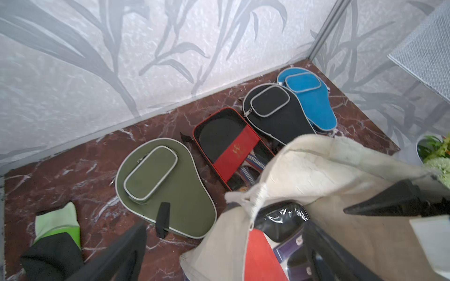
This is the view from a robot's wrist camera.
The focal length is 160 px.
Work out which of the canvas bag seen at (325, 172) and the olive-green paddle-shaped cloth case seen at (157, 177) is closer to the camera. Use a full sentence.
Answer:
When the canvas bag seen at (325, 172) and the olive-green paddle-shaped cloth case seen at (157, 177) are compared by distance to the camera, the closer is the canvas bag.
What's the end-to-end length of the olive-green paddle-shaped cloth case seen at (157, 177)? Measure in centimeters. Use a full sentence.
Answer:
At its longest, the olive-green paddle-shaped cloth case seen at (157, 177) measures roughly 25.2 cm.
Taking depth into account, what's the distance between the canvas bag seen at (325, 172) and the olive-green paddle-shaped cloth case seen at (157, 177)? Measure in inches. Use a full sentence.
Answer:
From the canvas bag seen at (325, 172) to the olive-green paddle-shaped cloth case seen at (157, 177) it is 14.7 in.
